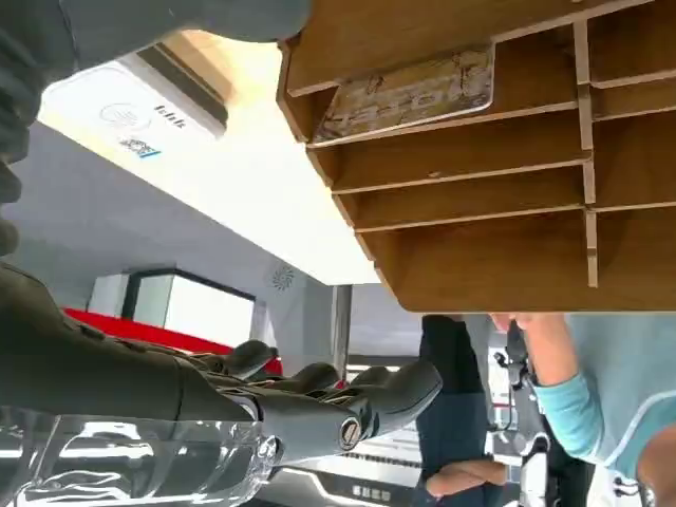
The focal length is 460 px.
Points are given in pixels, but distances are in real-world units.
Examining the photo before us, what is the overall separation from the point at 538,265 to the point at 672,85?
0.101m

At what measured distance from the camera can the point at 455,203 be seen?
207 millimetres

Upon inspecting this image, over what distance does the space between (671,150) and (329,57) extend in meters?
0.137

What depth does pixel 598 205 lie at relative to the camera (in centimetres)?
18.2

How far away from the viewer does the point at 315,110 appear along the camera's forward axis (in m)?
0.193

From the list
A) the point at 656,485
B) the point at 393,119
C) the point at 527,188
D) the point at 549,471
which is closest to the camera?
the point at 393,119

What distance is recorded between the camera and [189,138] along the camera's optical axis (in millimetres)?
307

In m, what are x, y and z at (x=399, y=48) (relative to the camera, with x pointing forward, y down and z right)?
(0.164, -0.073, 0.022)

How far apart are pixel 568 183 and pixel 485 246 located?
0.065 m

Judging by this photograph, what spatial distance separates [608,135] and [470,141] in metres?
0.058

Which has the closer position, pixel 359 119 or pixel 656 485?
pixel 359 119

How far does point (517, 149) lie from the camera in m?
0.180

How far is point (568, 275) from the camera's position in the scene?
22.5 cm

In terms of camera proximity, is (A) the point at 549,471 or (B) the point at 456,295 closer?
(B) the point at 456,295

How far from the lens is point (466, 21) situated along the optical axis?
0.155 m

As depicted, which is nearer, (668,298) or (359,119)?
(359,119)

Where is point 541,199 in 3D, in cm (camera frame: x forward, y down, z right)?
(19.2, -2.3, 8.4)

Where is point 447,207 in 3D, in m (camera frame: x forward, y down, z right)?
(0.208, -0.021, 0.049)

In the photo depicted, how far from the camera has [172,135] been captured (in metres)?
0.304

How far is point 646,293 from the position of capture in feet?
0.683

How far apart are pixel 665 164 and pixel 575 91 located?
0.055 meters

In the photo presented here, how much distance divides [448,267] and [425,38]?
0.416 feet

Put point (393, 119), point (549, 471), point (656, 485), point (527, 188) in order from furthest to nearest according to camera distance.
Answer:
1. point (549, 471)
2. point (656, 485)
3. point (527, 188)
4. point (393, 119)
